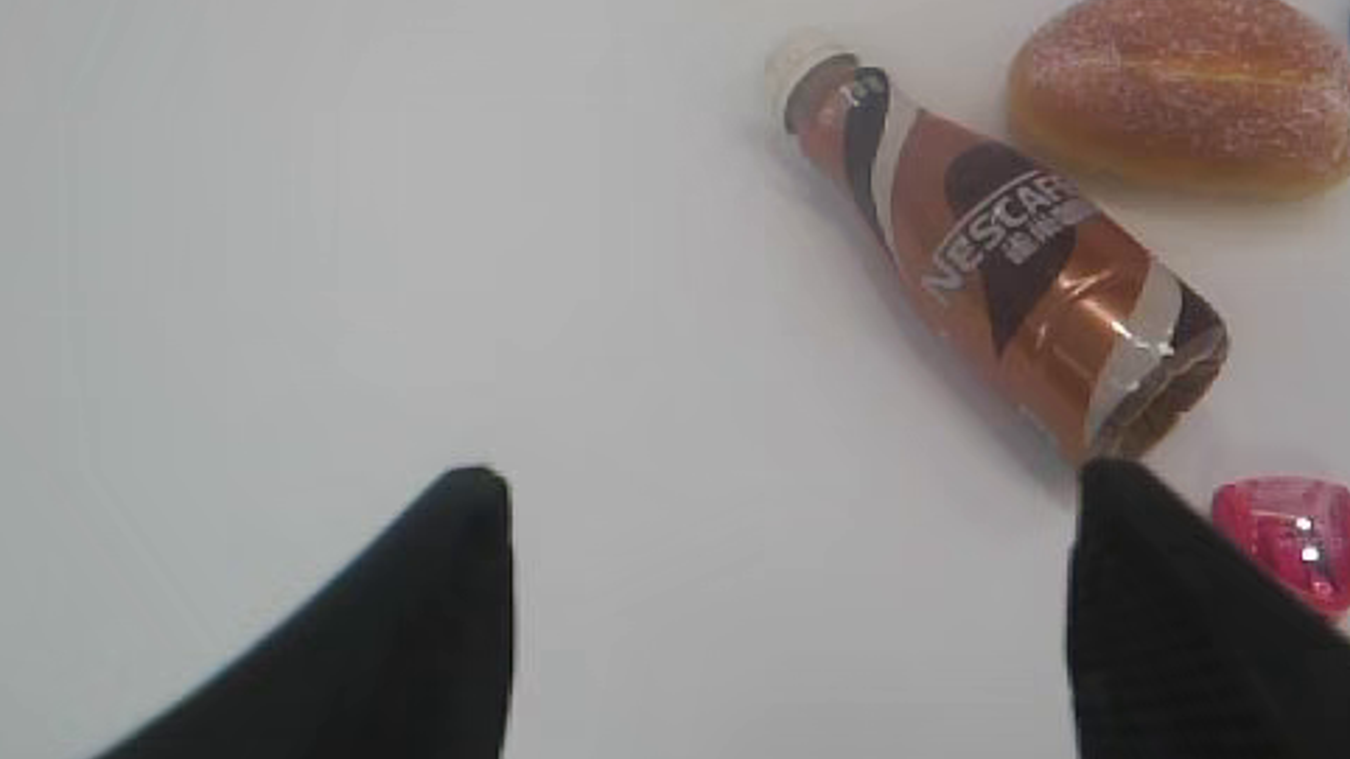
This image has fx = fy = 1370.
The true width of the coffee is 54 millimeters.
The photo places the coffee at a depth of 379 millimeters.
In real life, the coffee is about 164 millimeters long.
